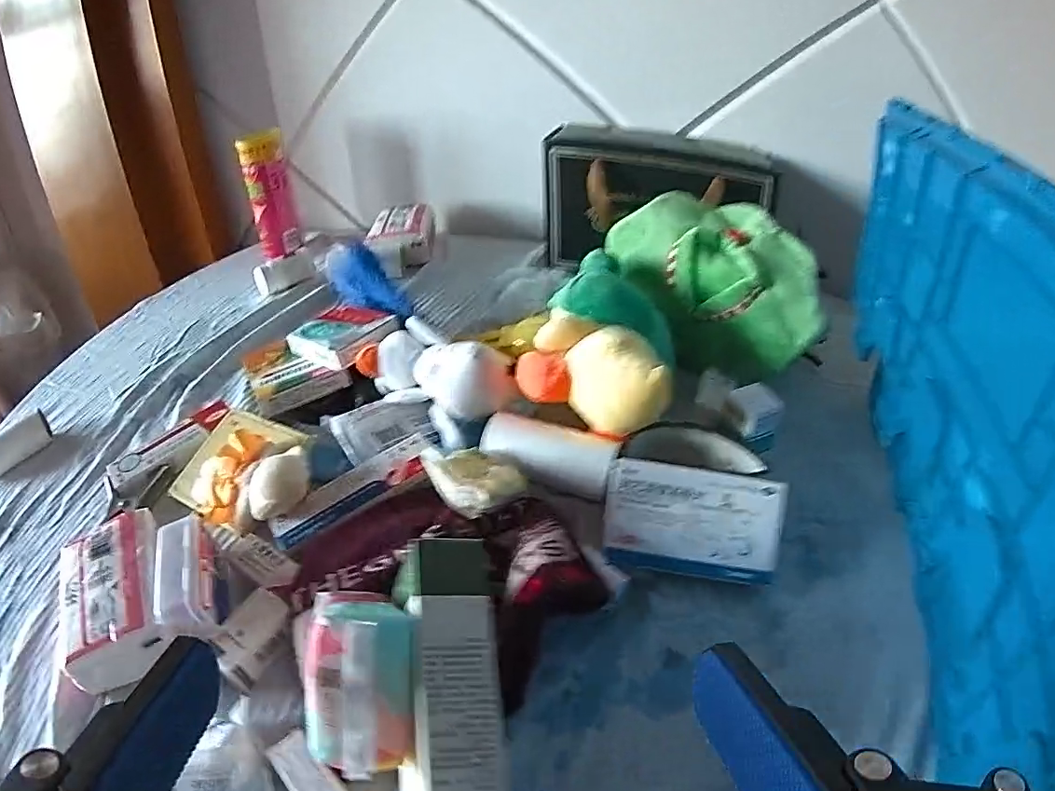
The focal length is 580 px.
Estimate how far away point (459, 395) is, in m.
0.434
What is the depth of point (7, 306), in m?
1.083
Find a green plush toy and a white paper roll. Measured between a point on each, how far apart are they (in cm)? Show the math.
Green plush toy: pixel (733, 284), depth ≈ 43.7 cm
White paper roll: pixel (568, 460), depth ≈ 39.7 cm
Gap in the image plane ≈ 22.7 cm
Depth gap = 43.7 − 39.7 = 4.0 cm
Straight-line distance = √(gap in the image plane² + depth gap²) = √(22.7² + 4.0²) = 23.0 cm
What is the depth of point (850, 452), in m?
0.423
